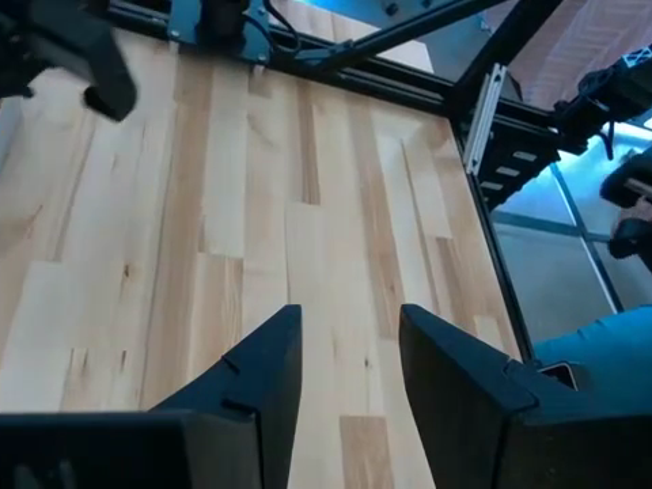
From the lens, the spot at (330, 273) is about 0.46 m away.
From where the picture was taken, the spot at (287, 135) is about 0.54 m away.
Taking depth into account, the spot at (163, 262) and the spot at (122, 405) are 0.13 m apart.
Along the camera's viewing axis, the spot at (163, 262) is 0.39 m out.
